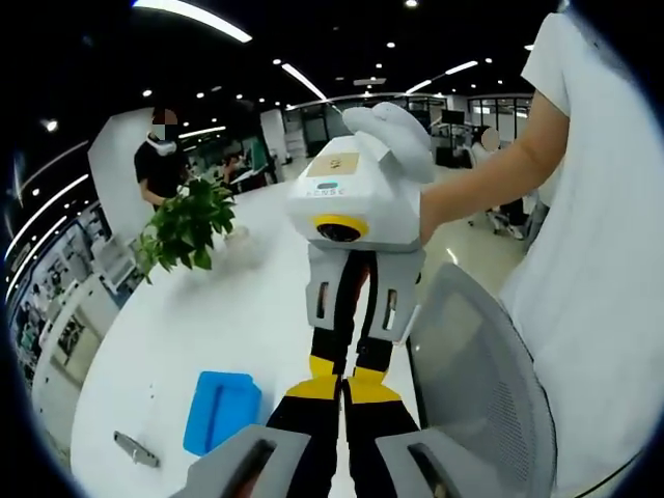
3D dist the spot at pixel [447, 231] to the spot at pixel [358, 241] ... 94 in
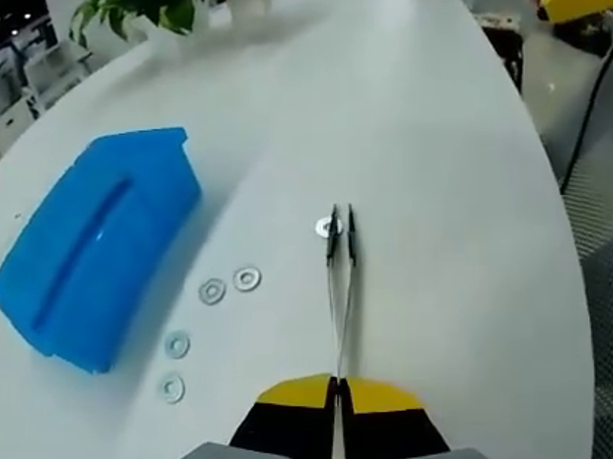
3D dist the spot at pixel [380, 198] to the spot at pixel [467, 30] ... 21 in
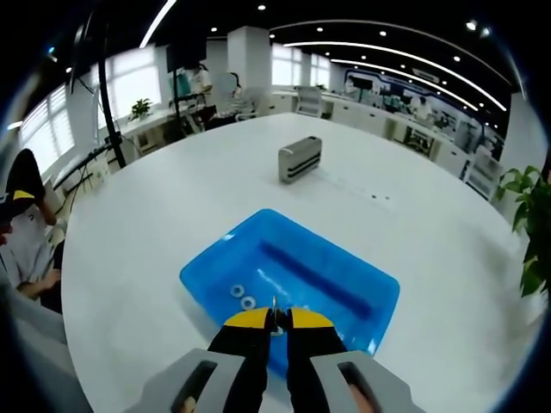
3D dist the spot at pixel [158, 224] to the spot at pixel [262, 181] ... 8 in
